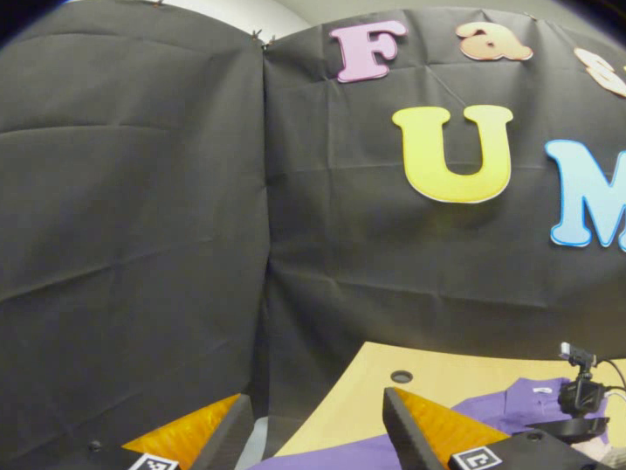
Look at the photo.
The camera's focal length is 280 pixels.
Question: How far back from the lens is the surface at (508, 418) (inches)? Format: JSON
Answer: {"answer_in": 13.4}

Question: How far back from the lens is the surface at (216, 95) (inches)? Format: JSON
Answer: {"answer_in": 35.4}

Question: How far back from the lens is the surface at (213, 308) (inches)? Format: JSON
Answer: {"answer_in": 34.2}

